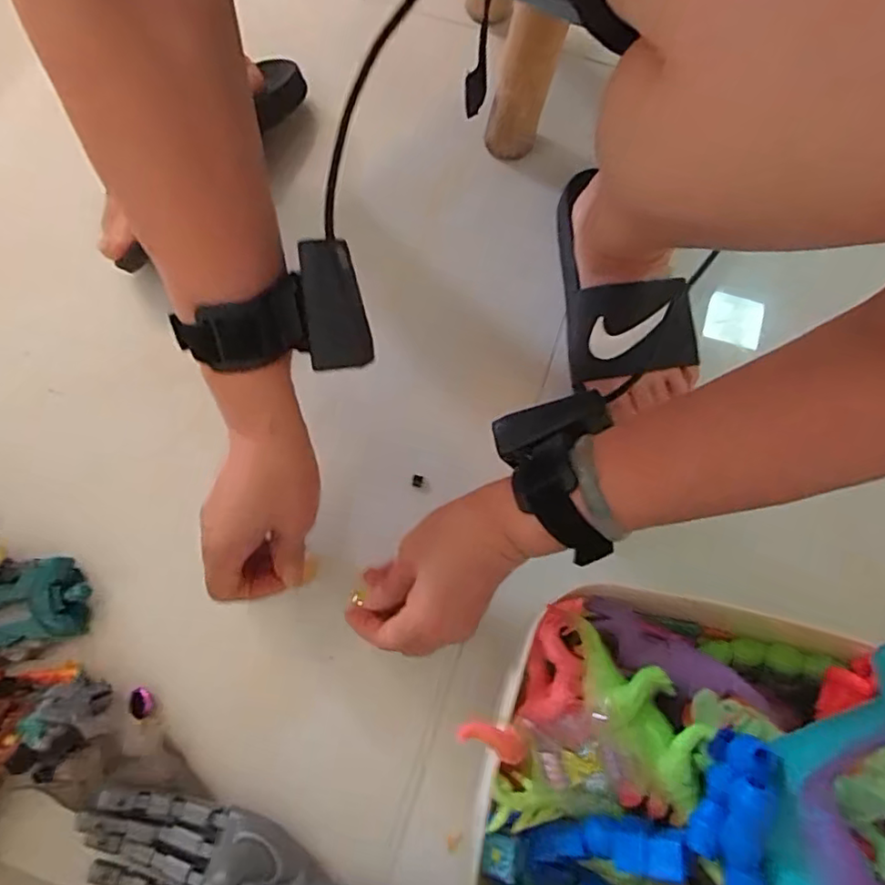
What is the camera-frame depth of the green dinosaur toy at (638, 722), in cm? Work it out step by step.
Opposite edges: (578, 635), (701, 781)
True size across the line of sight ≈ 9.9 cm
Size in pixels = √((701 - 578)² + (781 - 635)²) = 191 px
Focal length ≈ 590 px
Depth = focal length · true size / size in pixels = 590 · 9.9 / 191 = 30.6 cm
